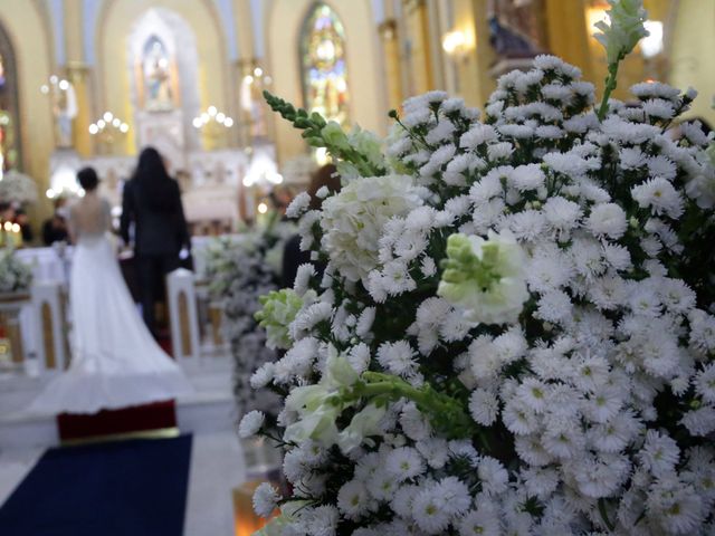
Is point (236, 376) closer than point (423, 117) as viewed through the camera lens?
No

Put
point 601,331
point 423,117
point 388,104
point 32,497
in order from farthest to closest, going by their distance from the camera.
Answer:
1. point 388,104
2. point 32,497
3. point 423,117
4. point 601,331

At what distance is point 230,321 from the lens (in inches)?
221

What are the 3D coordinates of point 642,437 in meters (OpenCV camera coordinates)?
(0.29, 0.17, 0.96)

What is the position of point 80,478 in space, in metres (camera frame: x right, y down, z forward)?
(-1.64, 1.25, 5.61)

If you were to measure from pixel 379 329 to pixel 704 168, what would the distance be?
0.43m

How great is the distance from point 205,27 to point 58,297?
1342cm

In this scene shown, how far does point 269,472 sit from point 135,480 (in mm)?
890

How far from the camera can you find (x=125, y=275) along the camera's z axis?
10367 mm

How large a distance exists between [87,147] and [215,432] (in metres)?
13.0

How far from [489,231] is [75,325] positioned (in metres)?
6.95

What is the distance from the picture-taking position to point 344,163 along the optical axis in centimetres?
130

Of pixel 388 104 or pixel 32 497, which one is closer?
pixel 32 497

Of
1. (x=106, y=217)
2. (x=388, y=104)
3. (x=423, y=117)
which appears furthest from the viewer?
(x=388, y=104)

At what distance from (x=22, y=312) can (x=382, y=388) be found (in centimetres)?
910

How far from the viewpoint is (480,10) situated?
989 centimetres

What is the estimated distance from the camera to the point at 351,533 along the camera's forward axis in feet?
3.57

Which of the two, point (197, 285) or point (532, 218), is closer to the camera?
point (532, 218)

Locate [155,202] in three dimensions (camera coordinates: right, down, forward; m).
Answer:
(-1.68, -0.54, 7.85)

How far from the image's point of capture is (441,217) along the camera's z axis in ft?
3.46

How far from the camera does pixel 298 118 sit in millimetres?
1201

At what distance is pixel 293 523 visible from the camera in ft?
3.70

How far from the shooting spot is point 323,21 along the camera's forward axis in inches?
793
